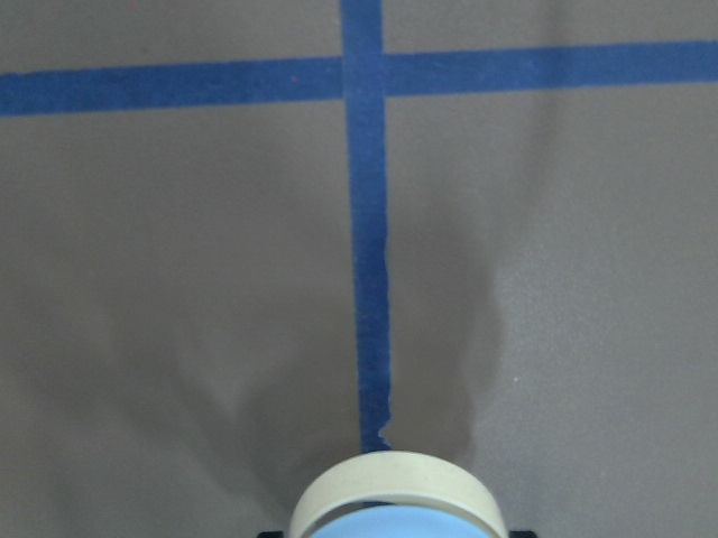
Which lies at a shorter distance from the camera: the spot at column 36, row 464 or the spot at column 590, row 84? The spot at column 590, row 84
Is the spot at column 569, row 388 more remote from the camera than the spot at column 155, row 91? Reply YES or NO. YES
What distance is the spot at column 401, row 406 from the camera at? 16.3 cm
Kindly provide the distance between the spot at column 590, row 84 and the spot at column 155, row 91. 11.0 cm
Check: the spot at column 674, row 453 nearer than 40 cm to camera? Reply YES or NO. YES
What is the depth value of the spot at column 177, row 497? 17.0 cm
dist the spot at column 36, row 464 to the spot at column 674, row 453? 20.6 cm
